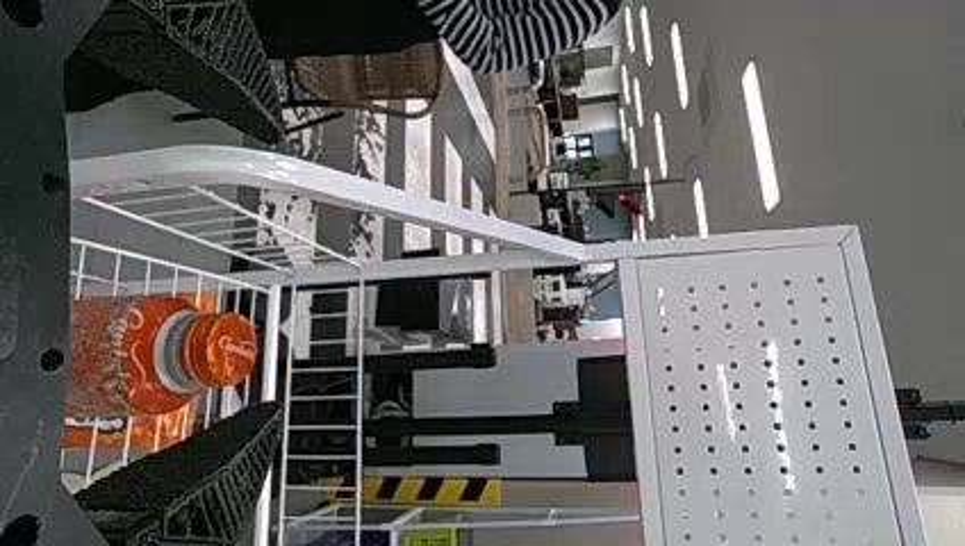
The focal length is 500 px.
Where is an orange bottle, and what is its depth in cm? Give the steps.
Location: (155, 349)
Opposite edges: (160, 298), (163, 412)
Size in pixels = sqrt((163 - 160)**2 + (412 - 298)**2) = 114 px
Real size ~ 5.9 cm
Depth = focal length * real size / size in pixels = 500 * 5.9 / 114 = 25.9 cm
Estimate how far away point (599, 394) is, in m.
1.344
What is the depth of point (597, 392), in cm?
134.8
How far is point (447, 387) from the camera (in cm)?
208.1
